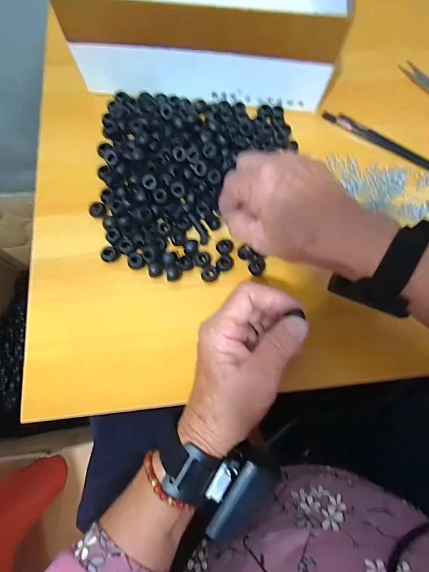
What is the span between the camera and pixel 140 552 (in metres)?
0.219

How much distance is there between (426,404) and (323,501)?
6.72 inches

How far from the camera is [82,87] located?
1.299 ft

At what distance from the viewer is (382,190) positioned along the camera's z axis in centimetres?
37.1

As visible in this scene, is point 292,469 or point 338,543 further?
point 292,469

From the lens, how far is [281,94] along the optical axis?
389 millimetres

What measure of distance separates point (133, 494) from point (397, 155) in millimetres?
441

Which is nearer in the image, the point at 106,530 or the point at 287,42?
the point at 106,530

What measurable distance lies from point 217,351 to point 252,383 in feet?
0.110

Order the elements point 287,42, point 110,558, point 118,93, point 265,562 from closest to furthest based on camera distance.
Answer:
point 110,558 < point 265,562 < point 287,42 < point 118,93

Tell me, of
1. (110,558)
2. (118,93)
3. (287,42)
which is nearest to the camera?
(110,558)

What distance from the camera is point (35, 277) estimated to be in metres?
0.331

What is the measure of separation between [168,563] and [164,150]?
37.4 cm

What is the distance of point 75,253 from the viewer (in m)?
0.369

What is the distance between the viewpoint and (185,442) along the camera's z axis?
23.9 centimetres

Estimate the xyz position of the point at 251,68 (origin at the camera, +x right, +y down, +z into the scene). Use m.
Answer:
(0.043, -0.248, 0.371)

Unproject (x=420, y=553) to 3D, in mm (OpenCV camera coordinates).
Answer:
(156, 203, 246)

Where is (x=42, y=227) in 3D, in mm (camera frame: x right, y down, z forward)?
(-185, -63, 349)

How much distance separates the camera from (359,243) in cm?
23.2

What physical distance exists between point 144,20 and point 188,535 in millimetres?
508

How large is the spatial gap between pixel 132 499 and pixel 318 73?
44.7 centimetres

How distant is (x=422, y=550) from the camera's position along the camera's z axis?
0.252 metres

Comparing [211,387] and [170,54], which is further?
[170,54]
